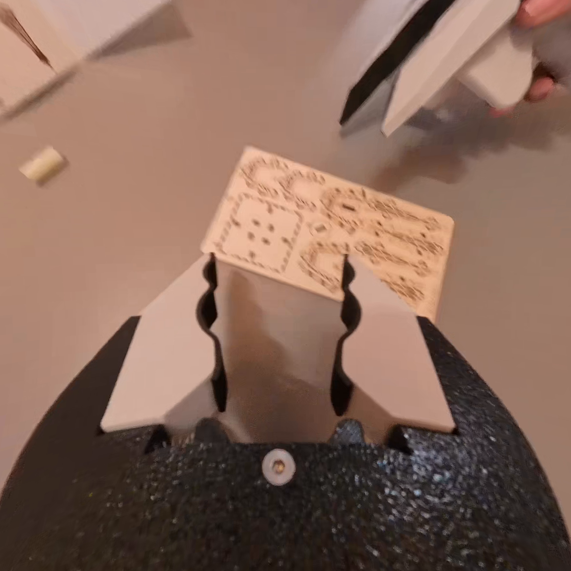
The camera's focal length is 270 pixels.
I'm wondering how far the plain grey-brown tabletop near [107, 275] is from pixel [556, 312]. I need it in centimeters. It comes to 31.9 cm.
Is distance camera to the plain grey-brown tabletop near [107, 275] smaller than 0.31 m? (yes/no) yes
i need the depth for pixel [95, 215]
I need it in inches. It's roughly 7.1 in from the lens.
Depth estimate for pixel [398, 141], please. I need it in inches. Roughly 8.6 in from the viewpoint.
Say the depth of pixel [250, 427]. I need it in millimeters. It's 164 mm away.
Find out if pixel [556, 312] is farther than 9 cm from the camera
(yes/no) yes
